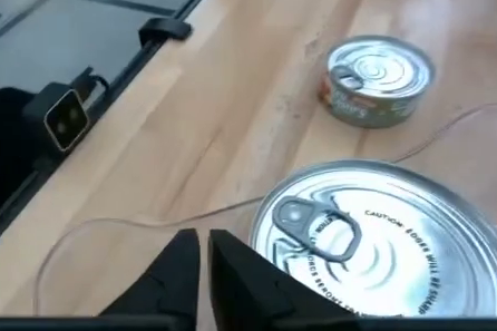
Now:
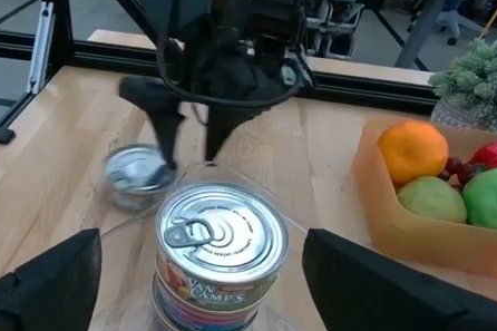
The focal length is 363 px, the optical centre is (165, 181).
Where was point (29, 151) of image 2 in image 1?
[208, 50]
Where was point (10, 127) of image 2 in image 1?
[187, 20]
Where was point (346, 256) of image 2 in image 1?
on the gripper
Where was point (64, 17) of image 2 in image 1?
out of view
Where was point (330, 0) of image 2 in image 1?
out of view
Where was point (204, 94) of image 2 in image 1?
moved
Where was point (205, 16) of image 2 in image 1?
out of view
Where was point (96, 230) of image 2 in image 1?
on the gripper
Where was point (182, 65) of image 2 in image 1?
moved
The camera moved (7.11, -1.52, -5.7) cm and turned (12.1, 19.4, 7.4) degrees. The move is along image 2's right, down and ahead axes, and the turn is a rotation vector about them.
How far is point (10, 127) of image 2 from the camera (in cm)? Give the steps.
Match in image 1: (187, 20)
Lens distortion: small
Without the rotation = (187, 20) rotated by (-12.1, -19.4, -7.4) degrees = (48, 107)
Disparity in x = 48 - 10 = 38 px
Pixels from centre = 48 - 165 = -117 px
Depth = (focal length × move right - pixels from centre × move ahead) / disparity = (363 × 7.11 - (-117) × (-5.7)) / 38 = (2580.93 - 666.9) / 38 = 1914.03 / 38 = 50.4 cm
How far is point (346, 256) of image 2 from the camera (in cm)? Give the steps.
Match in image 1: it moves with the camera, so can't triangulate
Estimated depth ≈ 8.3 cm
